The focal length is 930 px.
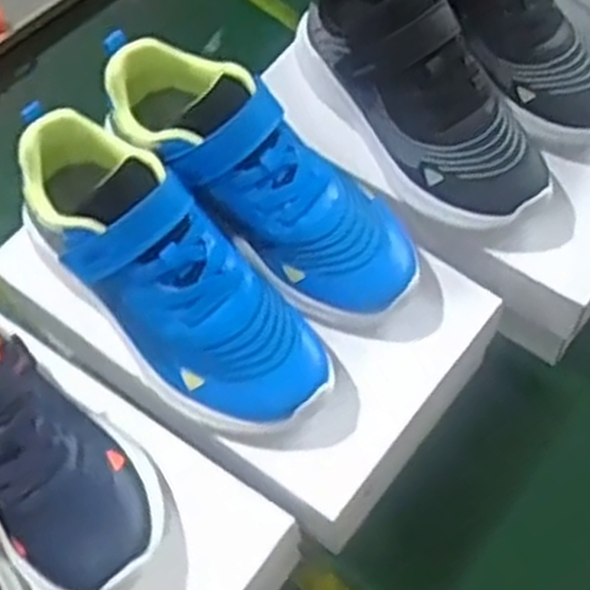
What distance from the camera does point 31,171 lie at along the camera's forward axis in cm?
56.8

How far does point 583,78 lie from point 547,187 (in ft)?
0.303

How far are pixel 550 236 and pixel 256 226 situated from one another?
0.653ft

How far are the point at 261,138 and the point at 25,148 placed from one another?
0.456ft

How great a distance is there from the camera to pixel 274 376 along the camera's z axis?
0.547 meters

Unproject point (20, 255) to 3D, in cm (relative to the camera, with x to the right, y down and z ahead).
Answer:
(-17.9, -2.6, 63.1)

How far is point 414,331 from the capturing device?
585 mm

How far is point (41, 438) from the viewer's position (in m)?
0.502

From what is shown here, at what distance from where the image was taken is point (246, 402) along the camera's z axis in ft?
1.792

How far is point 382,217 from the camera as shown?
1.925ft

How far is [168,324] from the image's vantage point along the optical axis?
544 millimetres

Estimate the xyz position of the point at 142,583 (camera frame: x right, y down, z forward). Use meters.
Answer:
(-0.082, 0.157, 0.510)

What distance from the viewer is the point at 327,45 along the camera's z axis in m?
0.633

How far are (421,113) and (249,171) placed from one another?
12.5 cm

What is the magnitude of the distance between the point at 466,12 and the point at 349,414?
293 mm

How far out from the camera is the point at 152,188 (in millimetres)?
534

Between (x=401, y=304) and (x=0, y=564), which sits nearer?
(x=0, y=564)

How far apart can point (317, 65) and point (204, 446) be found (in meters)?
0.286

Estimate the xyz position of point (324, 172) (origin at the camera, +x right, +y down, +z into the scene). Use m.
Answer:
(0.020, -0.077, 0.593)
